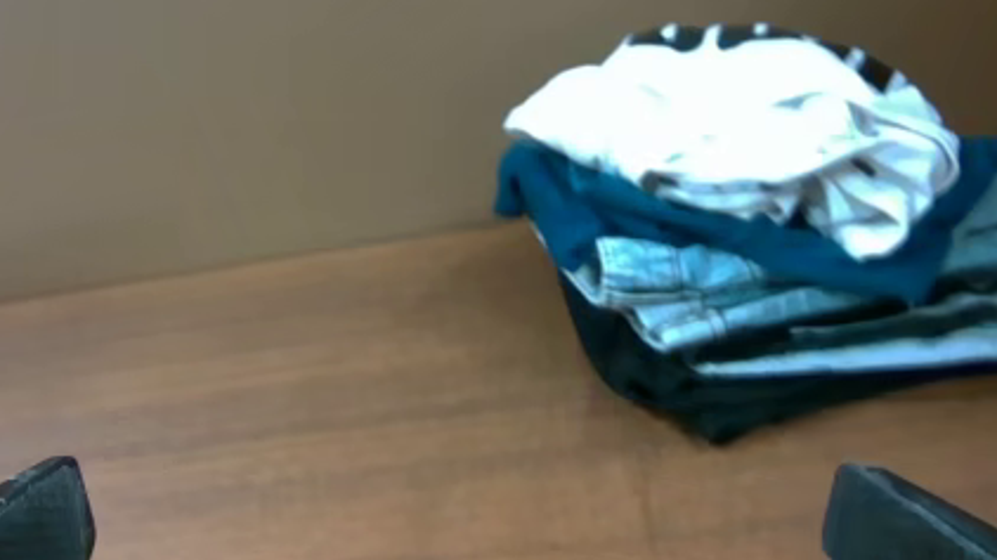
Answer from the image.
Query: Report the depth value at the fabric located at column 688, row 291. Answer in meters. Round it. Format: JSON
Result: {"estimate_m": 0.41}
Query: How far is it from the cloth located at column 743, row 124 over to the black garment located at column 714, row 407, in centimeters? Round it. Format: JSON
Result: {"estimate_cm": 15}
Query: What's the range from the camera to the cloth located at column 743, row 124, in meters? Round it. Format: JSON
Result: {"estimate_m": 0.40}
